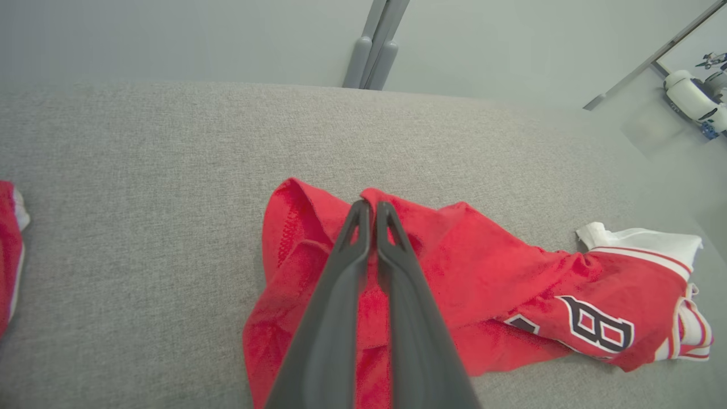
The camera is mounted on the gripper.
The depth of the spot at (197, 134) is 21 centimetres.
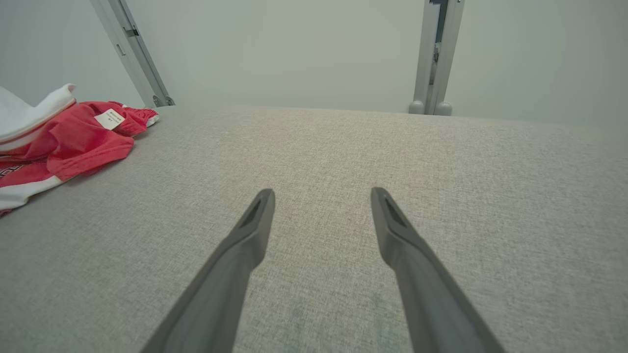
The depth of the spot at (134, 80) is 85 centimetres.
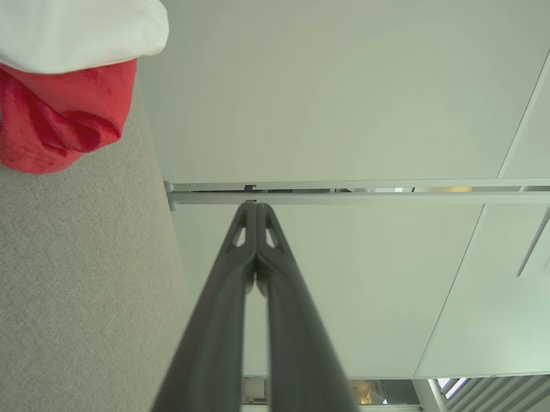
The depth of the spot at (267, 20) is 63 centimetres.
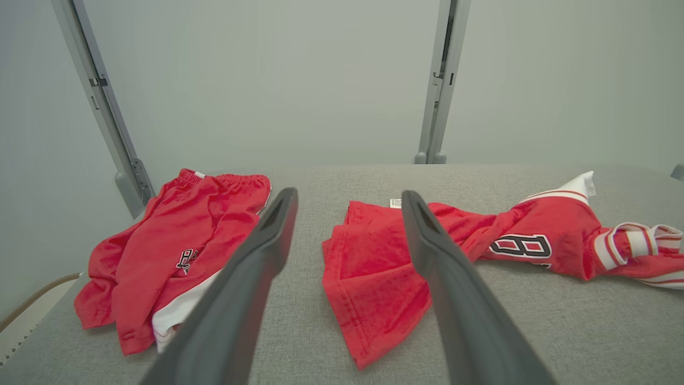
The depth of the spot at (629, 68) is 77 centimetres.
